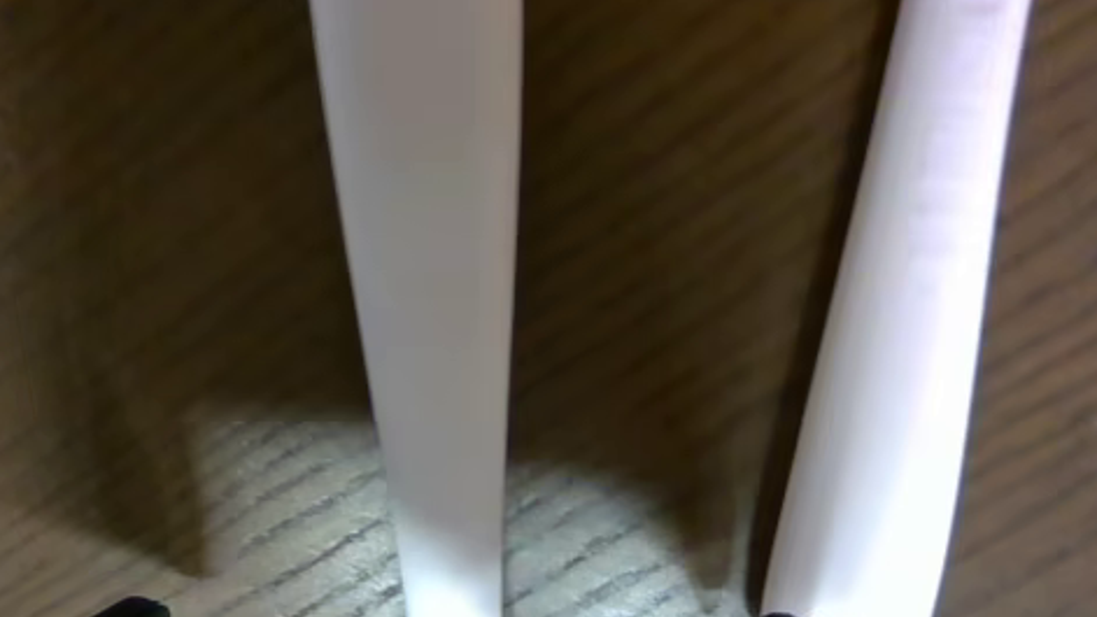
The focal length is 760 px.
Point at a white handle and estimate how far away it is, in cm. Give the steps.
Location: (876, 464)
Edges: (834, 298), (980, 329)
Apparent span = √((980 − 834)² + (329 − 298)²) = 149 px
Physical span ≈ 1.8 cm
Depth = focal length × physical span ÷ apparent span = 760 × 1.8 ÷ 149 = 9.2 cm
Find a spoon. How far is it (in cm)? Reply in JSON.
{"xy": [418, 31], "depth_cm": 8.3}
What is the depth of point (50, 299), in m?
0.096
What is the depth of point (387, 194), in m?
0.088
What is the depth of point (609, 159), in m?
0.089
